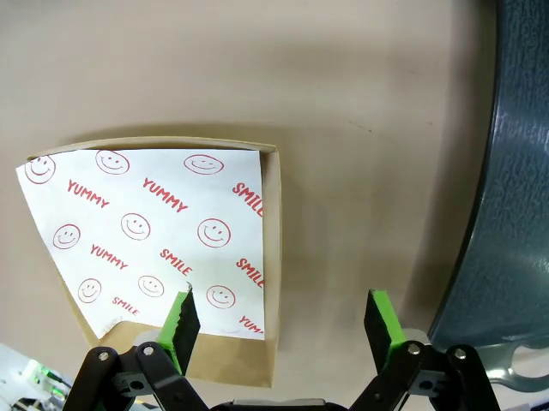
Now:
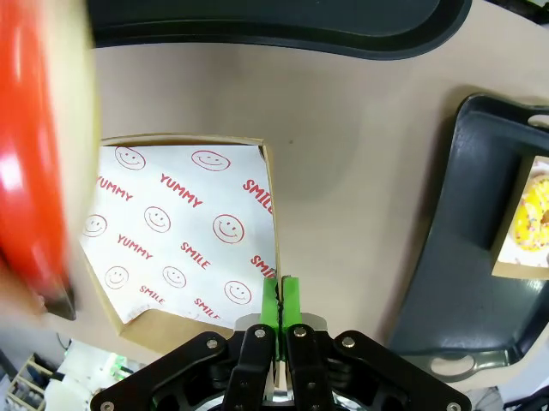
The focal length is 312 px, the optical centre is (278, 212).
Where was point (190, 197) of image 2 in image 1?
moved
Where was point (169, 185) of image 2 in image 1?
moved
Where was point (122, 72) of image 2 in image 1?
out of view
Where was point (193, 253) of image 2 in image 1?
moved
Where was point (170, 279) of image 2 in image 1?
moved
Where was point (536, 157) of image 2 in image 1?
out of view
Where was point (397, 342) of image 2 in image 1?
[457, 315]
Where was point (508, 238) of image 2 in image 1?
out of view
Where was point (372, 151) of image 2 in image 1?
out of view
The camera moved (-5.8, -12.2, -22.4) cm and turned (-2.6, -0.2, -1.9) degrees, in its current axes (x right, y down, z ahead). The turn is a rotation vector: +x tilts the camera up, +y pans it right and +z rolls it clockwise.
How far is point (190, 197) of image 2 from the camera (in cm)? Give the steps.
Same point in image 1: it moved, so can't triangulate
Depth by eye ≈ 13.5 cm
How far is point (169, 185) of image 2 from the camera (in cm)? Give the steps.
Same point in image 1: it moved, so can't triangulate
Depth by eye ≈ 13.2 cm
